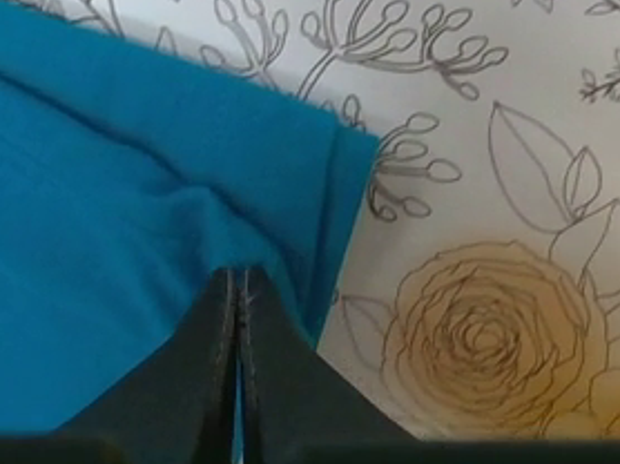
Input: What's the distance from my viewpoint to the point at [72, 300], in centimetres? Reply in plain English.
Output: The distance from the camera to the point at [72, 300] is 17.7 centimetres.
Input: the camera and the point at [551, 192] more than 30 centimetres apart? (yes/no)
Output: no
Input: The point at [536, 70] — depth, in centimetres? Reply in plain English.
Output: The distance from the camera to the point at [536, 70] is 15.7 centimetres.
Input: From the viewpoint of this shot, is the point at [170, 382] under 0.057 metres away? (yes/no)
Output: no
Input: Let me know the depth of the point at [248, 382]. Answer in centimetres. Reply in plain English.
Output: The camera sees the point at [248, 382] at a depth of 9.8 centimetres.
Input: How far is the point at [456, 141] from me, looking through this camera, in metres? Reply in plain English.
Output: In this image, the depth of the point at [456, 141] is roughly 0.161 metres.
